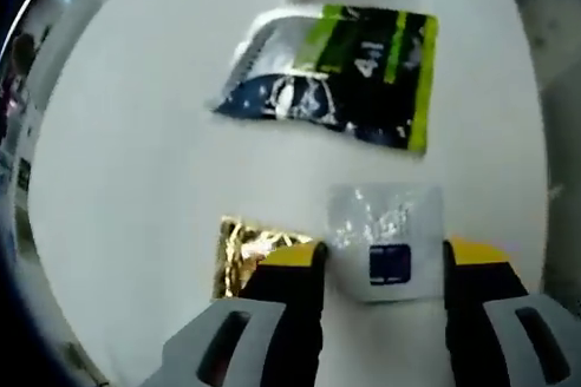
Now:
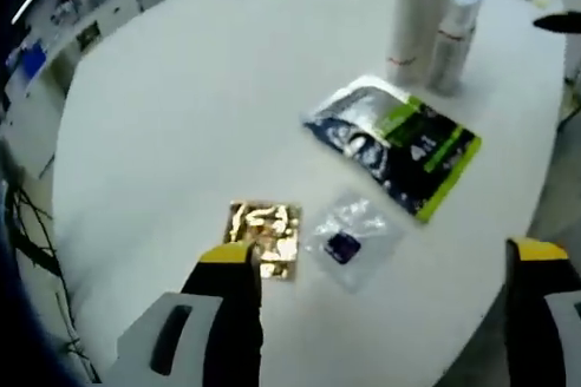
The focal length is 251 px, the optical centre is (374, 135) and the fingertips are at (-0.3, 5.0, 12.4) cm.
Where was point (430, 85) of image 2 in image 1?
out of view
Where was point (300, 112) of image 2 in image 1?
[204, 101]
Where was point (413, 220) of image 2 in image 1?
[408, 154]
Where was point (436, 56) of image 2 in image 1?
out of view
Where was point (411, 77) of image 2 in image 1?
out of view
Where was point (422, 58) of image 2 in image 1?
out of view
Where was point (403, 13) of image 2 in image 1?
out of view
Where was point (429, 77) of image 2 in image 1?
out of view
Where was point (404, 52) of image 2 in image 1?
out of view
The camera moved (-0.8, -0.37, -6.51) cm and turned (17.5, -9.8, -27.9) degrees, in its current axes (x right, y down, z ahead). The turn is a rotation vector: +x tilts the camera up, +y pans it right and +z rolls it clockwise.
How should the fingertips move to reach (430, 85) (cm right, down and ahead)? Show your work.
Match in image 1: out of view, so can't triangulate
Estimated depth ≈ 29.2 cm
Right of the camera ≈ 6.7 cm
Down from the camera ≈ -6.0 cm
From the fingertips = (right, down, depth) - fingertips = (6.7, -6.0, 29.2) - (-0.3, 5.0, 12.4) = (7.0, -11.0, 16.8) cm
Between the fingers? no
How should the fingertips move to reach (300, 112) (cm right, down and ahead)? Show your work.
Match in image 1: (204, 101)
Lens distortion: too large to triangulate
Estimated depth ≈ 25.8 cm
Right of the camera ≈ -7.9 cm
Down from the camera ≈ -2.4 cm
From the fingertips = (right, down, depth) - fingertips = (-7.9, -2.4, 25.8) - (-0.3, 5.0, 12.4) = (-7.6, -7.4, 13.4) cm
Between the fingers? no
